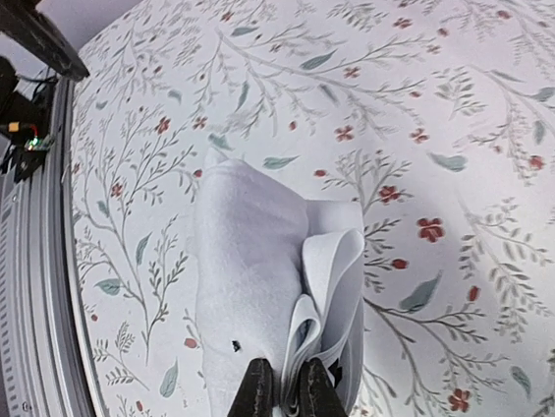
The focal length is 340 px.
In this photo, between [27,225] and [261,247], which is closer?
[261,247]

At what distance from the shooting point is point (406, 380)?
0.531 ft

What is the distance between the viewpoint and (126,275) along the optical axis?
0.253 metres

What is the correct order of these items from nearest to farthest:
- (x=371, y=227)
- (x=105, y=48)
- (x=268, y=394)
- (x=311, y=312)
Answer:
1. (x=268, y=394)
2. (x=311, y=312)
3. (x=371, y=227)
4. (x=105, y=48)

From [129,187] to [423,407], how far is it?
0.290 m

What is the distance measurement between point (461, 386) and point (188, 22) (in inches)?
18.33

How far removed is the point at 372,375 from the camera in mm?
169

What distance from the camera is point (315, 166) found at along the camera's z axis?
0.765ft

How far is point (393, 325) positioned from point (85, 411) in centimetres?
27.1

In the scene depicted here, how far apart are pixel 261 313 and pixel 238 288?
12 millimetres

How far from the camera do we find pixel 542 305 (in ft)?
0.484

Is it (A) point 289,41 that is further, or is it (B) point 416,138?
(A) point 289,41

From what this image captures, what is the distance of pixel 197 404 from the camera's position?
19.4 centimetres

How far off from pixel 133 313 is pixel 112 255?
59 mm

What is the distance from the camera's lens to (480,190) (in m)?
0.187

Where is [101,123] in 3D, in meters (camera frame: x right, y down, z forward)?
(-0.209, -0.100, 0.351)

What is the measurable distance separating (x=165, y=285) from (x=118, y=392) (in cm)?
9.8

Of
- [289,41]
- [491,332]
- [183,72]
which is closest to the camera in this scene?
[491,332]

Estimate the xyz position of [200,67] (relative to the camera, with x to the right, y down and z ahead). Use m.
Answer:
(-0.081, -0.148, 0.325)

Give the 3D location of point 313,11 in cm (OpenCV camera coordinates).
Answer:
(3.7, -20.4, 30.4)

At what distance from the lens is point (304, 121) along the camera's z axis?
0.252 meters

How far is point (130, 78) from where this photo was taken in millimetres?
369
